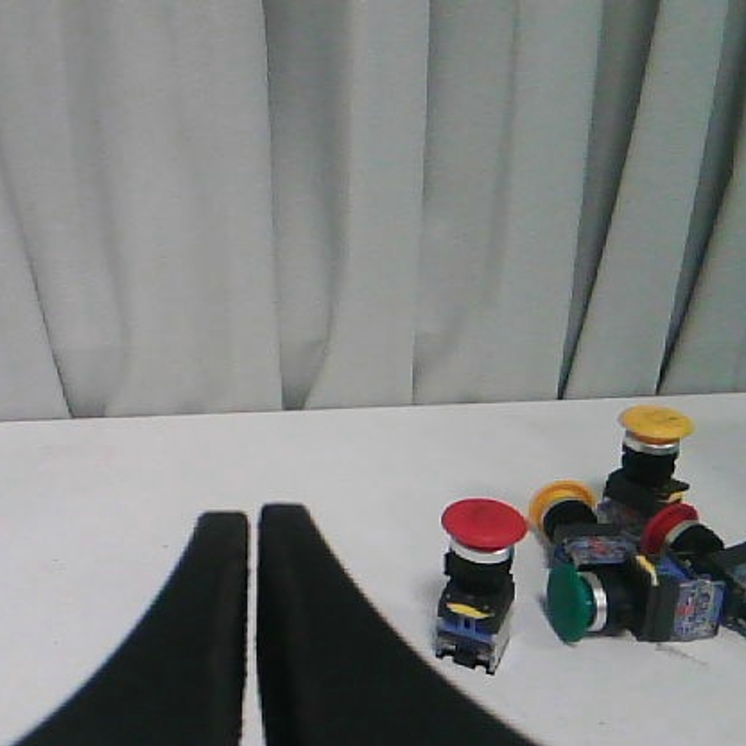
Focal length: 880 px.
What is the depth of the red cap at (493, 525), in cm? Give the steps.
Physical span ≈ 4.1 cm
Edge pixels: (442, 525), (526, 525)
Apparent span = 526 − 442 = 84 px
Depth = focal length × physical span / apparent span = 880 × 4.1 / 84 = 43.0 cm
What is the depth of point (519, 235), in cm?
63.5
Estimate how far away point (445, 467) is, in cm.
66.1
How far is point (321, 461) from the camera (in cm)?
67.4
